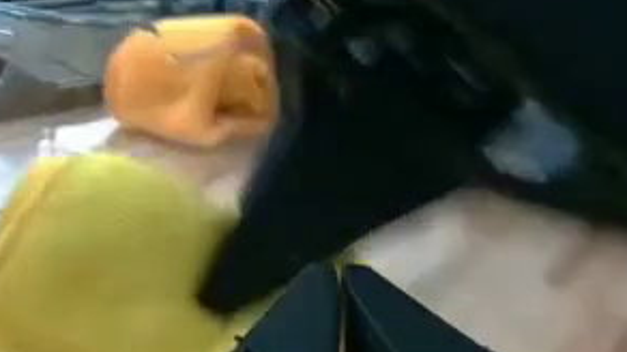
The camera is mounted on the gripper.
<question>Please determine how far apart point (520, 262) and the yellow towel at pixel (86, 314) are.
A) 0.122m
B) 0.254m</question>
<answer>B)</answer>
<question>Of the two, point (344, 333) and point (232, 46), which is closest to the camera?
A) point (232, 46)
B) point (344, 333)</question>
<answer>B)</answer>
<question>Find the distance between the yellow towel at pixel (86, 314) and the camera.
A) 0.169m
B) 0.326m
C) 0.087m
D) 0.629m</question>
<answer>A)</answer>
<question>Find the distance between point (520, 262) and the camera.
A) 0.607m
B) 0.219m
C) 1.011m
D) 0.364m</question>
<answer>D)</answer>
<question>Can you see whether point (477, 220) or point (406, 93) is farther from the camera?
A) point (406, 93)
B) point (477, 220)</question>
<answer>B)</answer>
